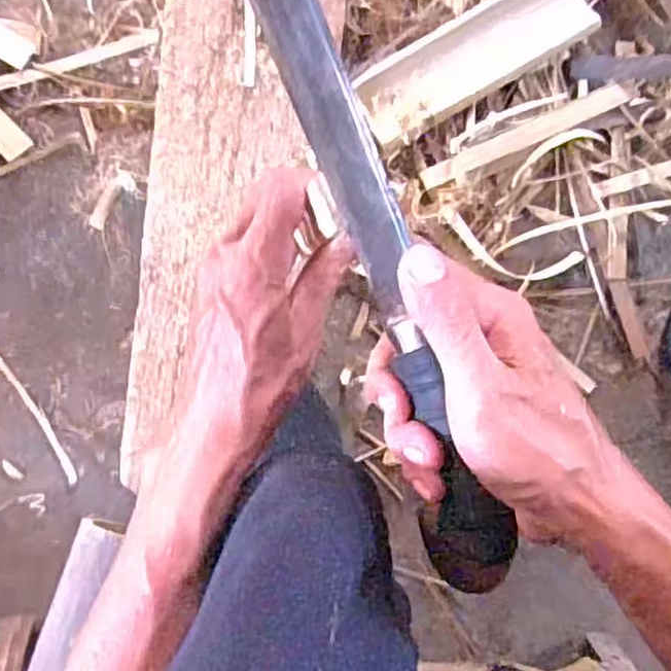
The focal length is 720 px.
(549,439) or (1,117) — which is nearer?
(549,439)

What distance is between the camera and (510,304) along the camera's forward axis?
11.06 inches

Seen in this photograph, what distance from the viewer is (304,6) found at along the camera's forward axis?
266 mm

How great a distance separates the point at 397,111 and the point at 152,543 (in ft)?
1.074

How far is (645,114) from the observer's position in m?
0.540

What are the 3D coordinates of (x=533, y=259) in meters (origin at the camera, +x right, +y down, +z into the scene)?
(0.154, -0.059, 0.551)

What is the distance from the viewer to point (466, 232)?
0.530 metres

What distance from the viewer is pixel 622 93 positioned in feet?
1.740

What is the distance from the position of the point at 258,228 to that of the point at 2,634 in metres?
0.364

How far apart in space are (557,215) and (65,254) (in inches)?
14.58

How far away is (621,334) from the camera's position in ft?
1.841

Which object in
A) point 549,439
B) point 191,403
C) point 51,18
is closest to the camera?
point 549,439

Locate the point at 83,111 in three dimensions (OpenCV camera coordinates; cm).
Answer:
(-18.0, -16.1, 51.1)

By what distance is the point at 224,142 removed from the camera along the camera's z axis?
1.573 feet

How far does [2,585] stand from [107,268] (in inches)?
9.59

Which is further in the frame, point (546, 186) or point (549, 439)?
point (546, 186)

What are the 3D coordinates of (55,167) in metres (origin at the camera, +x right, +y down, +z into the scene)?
(-0.201, -0.121, 0.517)

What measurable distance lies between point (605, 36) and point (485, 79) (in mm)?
116

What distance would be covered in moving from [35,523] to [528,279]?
16.03 inches

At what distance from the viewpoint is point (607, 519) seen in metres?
0.263

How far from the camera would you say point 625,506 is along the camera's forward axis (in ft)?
0.866

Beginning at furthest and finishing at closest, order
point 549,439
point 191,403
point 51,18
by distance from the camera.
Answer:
1. point 51,18
2. point 191,403
3. point 549,439
